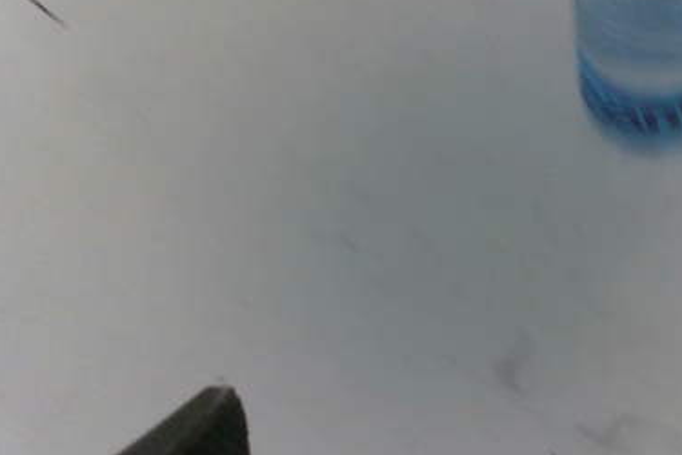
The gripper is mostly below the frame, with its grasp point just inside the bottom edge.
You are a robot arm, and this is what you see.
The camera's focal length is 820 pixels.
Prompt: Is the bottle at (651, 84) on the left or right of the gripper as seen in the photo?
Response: right

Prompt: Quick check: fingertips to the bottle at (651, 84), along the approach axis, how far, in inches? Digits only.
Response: 8.2

